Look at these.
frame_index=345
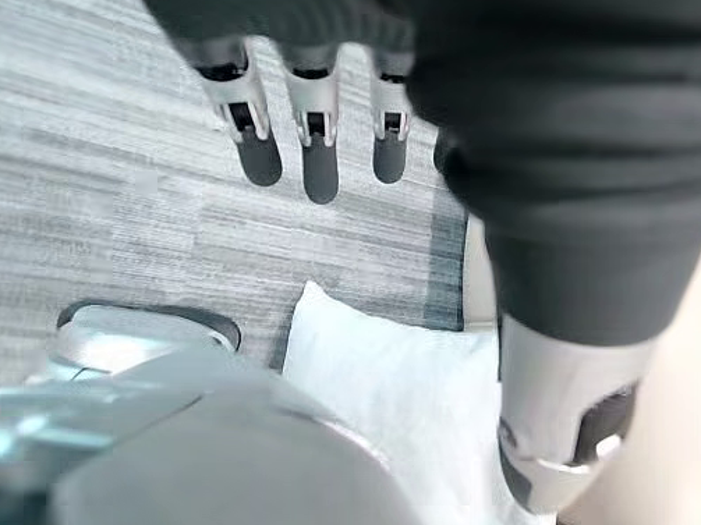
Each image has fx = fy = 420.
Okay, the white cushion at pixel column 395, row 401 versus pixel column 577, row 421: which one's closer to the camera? Pixel column 577, row 421
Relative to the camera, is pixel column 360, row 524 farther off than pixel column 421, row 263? No
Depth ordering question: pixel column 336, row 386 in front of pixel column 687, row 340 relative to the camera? No
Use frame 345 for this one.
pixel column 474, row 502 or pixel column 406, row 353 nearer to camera Pixel column 474, row 502
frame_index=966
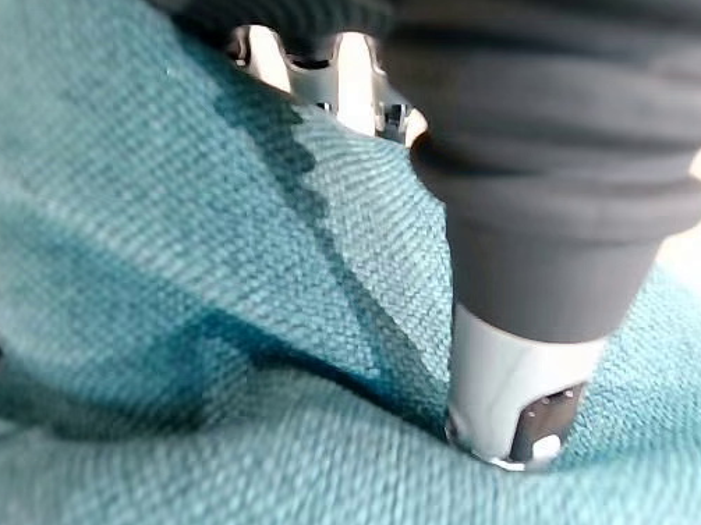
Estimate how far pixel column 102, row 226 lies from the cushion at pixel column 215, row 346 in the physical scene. 32 mm
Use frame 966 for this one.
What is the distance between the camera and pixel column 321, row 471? 76 mm
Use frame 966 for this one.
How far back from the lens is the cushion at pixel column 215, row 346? 92 mm
